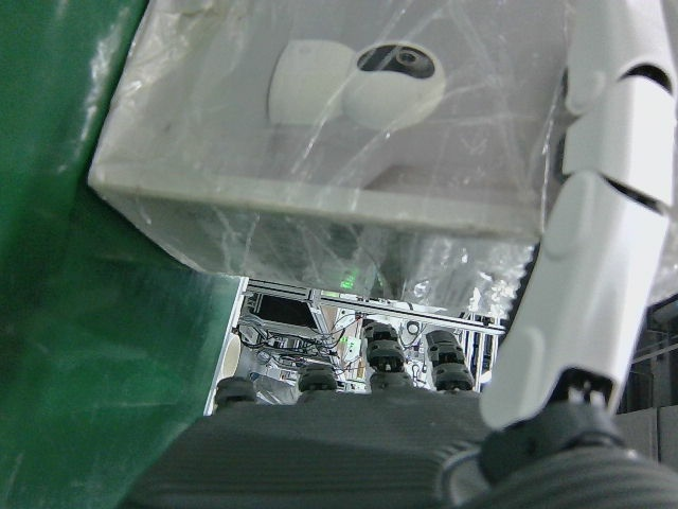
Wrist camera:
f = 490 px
the point at (515, 313) or the box seen at (339, 128) nearer to camera
(A) the point at (515, 313) (B) the box seen at (339, 128)
A
Camera distance of the point at (455, 490)?
(A) 0.04 m (B) 0.07 m
B
what is distance between the point at (167, 387) and the box seen at (339, 128)
(A) 0.71 m (B) 0.33 m (C) 0.15 m
C
Now find how far the point at (337, 259) is from the point at (455, 490).
(A) 0.07 m (B) 0.16 m
A
